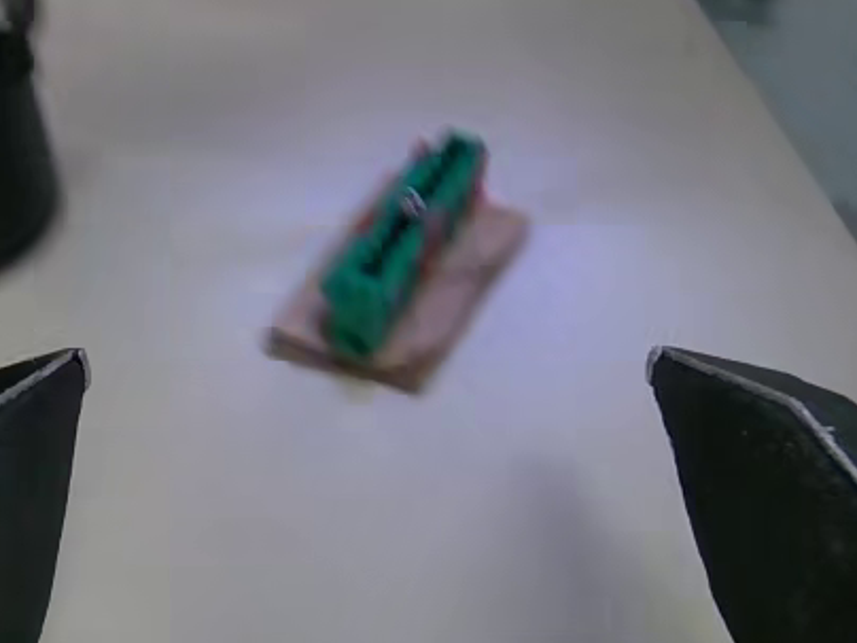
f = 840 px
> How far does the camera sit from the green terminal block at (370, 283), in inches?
Its depth is about 5.2 inches.
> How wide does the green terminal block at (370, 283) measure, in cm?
Roughly 1.4 centimetres.
